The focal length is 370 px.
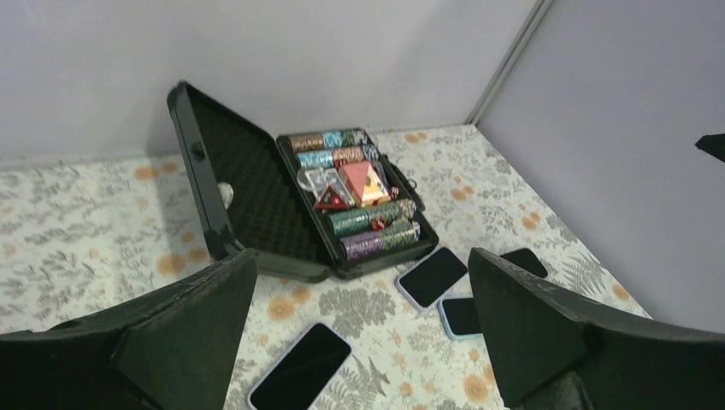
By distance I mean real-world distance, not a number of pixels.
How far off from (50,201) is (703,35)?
1137 mm

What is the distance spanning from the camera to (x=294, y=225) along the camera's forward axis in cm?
59.3

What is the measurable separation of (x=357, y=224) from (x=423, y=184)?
276 millimetres

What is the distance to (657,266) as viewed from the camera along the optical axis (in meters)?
0.777

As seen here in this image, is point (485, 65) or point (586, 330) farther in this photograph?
point (485, 65)

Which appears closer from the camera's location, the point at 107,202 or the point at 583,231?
the point at 107,202

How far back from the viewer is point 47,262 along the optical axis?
20.17 inches

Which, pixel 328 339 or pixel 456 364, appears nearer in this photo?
pixel 328 339

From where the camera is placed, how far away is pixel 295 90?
0.744 metres

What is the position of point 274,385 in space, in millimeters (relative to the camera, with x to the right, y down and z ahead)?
(-118, 234, 482)

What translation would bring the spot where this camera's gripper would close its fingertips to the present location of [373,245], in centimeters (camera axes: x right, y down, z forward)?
(1.7, 4.2, 46.4)

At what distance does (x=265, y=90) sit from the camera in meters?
0.712

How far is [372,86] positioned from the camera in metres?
0.830

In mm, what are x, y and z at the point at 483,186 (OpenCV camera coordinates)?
(295, -55, 909)

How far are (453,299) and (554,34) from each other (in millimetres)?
679

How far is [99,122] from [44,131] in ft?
0.253

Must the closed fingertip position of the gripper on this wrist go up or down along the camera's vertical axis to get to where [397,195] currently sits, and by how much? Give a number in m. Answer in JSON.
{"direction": "up", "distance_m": 0.046}

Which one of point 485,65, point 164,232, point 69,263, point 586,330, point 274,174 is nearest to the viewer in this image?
point 586,330

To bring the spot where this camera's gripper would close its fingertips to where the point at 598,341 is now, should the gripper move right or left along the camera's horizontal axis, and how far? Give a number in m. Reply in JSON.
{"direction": "right", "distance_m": 0.044}

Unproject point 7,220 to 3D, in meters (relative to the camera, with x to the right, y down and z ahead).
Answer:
(-0.525, 0.018, 0.535)

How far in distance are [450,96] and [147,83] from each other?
27.86 inches

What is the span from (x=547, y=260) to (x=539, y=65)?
1.592ft

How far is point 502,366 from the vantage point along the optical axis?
111mm

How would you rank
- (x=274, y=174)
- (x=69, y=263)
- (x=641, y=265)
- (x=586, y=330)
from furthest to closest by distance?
(x=641, y=265) → (x=274, y=174) → (x=69, y=263) → (x=586, y=330)

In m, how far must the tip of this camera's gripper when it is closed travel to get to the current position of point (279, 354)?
0.432

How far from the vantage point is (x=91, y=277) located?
516 millimetres

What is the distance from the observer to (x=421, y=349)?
23.02 inches
